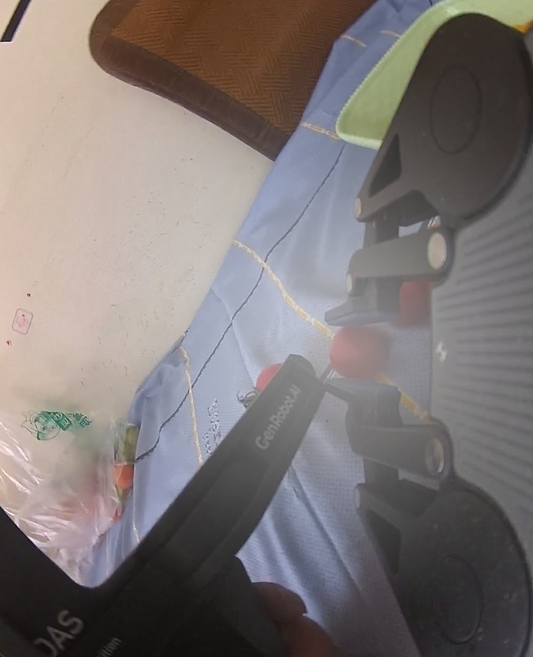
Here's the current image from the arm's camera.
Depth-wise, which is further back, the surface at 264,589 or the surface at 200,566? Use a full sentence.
From the camera's viewpoint, the farther of the surface at 264,589 and the surface at 200,566 is the surface at 264,589.

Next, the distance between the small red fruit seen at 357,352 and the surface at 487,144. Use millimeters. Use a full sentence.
The small red fruit seen at 357,352 and the surface at 487,144 are 100 mm apart.

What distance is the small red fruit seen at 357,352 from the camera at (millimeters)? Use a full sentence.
From where the picture was taken, the small red fruit seen at 357,352 is about 133 mm away.

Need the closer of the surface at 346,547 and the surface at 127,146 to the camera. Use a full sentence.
Comparing how far the surface at 346,547 and the surface at 127,146 are from the camera, the nearer is the surface at 346,547.

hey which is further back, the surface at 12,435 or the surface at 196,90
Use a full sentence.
Measured from the camera, the farther of the surface at 12,435 and the surface at 196,90 is the surface at 12,435.

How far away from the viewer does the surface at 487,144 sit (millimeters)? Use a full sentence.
The z-distance from the camera to the surface at 487,144 is 41 mm.

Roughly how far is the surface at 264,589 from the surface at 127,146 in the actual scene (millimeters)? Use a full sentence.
In the real scene, the surface at 264,589 and the surface at 127,146 are separated by 405 mm, point to point.

